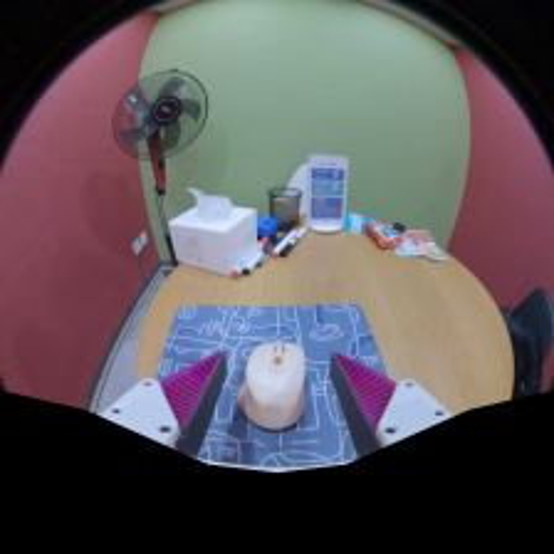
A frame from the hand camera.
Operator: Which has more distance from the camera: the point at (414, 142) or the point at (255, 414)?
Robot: point at (414, 142)
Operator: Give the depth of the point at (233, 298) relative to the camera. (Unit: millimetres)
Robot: 359
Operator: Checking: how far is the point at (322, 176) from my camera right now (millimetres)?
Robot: 485
